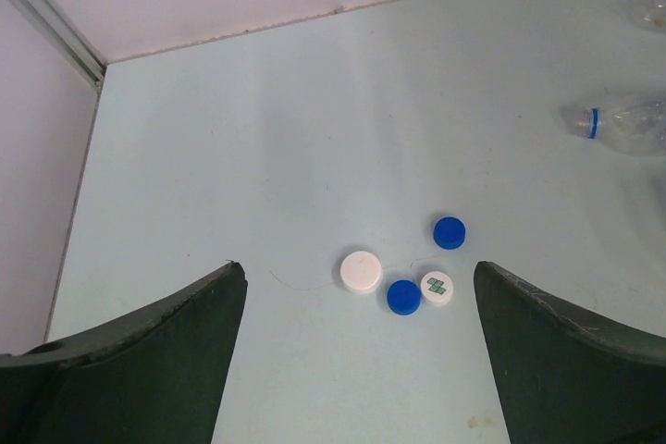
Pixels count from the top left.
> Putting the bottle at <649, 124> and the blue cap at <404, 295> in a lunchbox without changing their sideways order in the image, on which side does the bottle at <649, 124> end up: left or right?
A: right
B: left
A
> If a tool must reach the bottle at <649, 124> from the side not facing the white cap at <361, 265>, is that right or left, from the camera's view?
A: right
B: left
A
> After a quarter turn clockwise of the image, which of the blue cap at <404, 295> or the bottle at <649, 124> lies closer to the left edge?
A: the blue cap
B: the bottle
A
